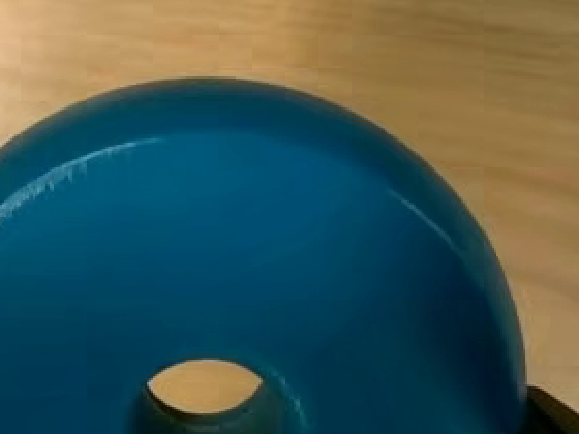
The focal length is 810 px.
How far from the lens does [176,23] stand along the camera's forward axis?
203 millimetres

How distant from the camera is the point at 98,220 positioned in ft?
0.233

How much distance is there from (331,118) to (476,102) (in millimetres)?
150

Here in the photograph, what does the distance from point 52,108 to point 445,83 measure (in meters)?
0.104

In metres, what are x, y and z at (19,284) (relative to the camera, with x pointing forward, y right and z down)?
(0.072, -0.025, 0.006)

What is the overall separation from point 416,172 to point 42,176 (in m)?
0.035

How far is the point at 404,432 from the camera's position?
8.1 centimetres

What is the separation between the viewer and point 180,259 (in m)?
0.073

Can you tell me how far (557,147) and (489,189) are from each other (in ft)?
0.069

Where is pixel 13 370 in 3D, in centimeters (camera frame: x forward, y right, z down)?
(7.4, -2.6, 1.4)

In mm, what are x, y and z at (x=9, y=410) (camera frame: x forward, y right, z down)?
(75, -26, 18)

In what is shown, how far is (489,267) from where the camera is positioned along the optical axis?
81 millimetres

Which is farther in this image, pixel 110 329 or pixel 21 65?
pixel 21 65

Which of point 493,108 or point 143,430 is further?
point 493,108

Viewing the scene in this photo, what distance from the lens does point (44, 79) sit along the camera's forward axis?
0.667 feet

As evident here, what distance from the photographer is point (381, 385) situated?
0.261 feet

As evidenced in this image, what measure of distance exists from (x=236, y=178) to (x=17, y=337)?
0.083ft

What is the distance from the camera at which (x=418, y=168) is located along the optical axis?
8.0cm

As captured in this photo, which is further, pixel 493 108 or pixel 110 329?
pixel 493 108

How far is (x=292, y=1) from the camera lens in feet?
0.669
